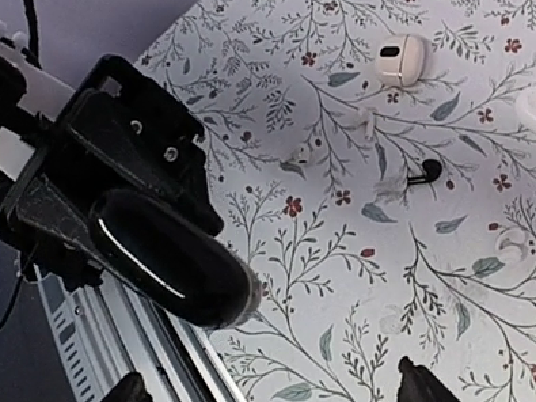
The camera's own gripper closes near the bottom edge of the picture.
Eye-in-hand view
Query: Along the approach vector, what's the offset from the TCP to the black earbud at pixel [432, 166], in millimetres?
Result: Close to 255 mm.
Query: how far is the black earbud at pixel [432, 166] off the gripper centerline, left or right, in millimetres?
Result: Looks like 130 mm to the right.
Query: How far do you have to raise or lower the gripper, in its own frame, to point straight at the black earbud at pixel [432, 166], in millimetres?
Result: Move the gripper 71 mm down.
